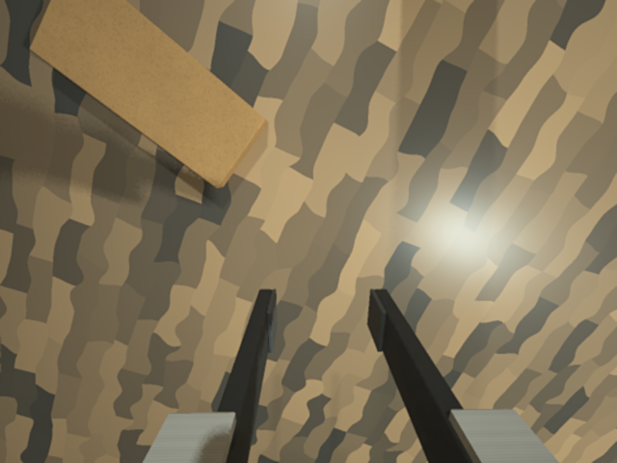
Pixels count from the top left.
> Does the box at pixel <149, 83> appear closer to the camera than the point at <431, 267> in this picture? Yes or no?
yes
> What's the camera's distance to the point at <607, 392>?
approximately 34.2 cm
> Depth estimate for the point at <483, 227>, please.
approximately 26.8 cm
> How much distance separates the camera from the point at <24, 196>?
approximately 24.5 cm
> Depth-wise, which is further back, the point at <91, 443> or the point at <542, 7>?
the point at <91, 443>
> What's the depth to the point at <546, 6>?
approximately 21.2 cm
> Next, the distance between the box at pixel <149, 83> and the point at <483, 227>.
approximately 35.4 cm
